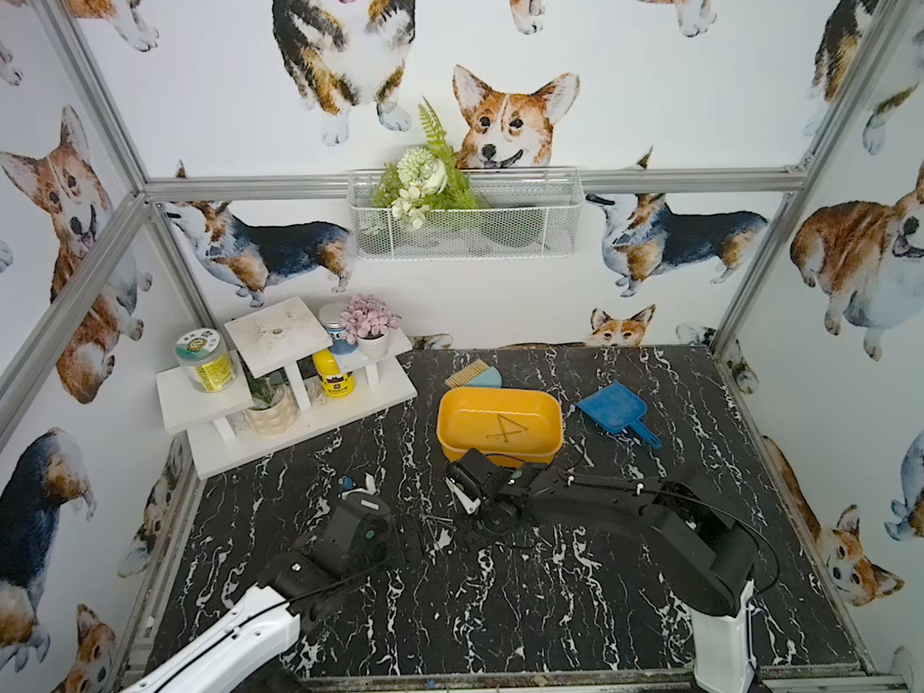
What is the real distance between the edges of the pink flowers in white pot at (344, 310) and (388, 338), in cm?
9.4
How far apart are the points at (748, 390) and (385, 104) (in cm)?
96.6
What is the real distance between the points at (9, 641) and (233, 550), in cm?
32.5
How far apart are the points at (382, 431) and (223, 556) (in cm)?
37.5
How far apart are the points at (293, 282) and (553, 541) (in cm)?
74.6
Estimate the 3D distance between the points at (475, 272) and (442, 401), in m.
0.288
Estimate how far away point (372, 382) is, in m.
1.148
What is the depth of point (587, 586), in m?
0.888
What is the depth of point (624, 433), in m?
1.088
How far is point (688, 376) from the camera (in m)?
1.198
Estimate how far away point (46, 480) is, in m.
0.710
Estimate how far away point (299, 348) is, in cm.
94.3
